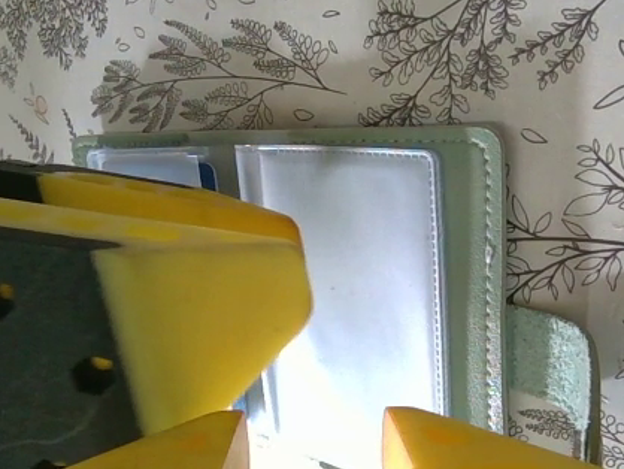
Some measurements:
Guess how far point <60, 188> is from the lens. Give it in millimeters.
133 mm
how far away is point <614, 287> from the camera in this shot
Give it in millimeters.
122 mm
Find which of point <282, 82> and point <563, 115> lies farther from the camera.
Point <282, 82>
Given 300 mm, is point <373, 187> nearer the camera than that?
Yep
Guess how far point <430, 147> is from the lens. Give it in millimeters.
132 mm
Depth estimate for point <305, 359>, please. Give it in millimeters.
170 mm
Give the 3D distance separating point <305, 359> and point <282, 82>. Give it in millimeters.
79 mm
